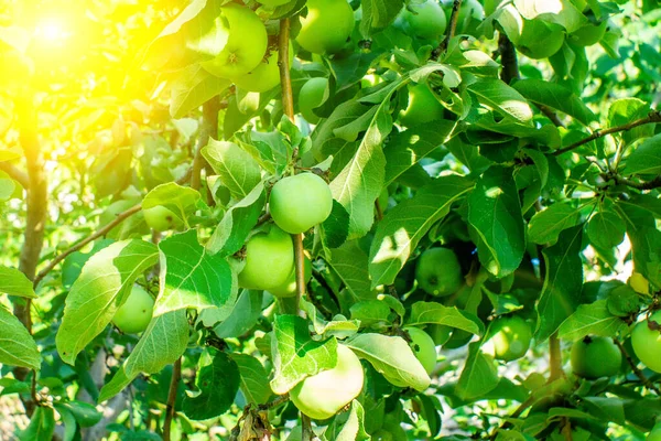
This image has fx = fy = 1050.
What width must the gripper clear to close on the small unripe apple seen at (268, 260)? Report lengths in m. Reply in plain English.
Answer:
The width of the small unripe apple seen at (268, 260) is 0.055 m.
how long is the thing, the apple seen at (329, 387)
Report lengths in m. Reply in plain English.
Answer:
The longest measurement of the apple seen at (329, 387) is around 0.060 m.
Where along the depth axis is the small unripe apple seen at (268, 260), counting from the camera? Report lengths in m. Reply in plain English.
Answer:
Along the camera's viewing axis, the small unripe apple seen at (268, 260) is 0.888 m out.
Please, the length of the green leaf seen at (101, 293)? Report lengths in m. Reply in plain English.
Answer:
Tip to tip, the green leaf seen at (101, 293) measures about 0.112 m.
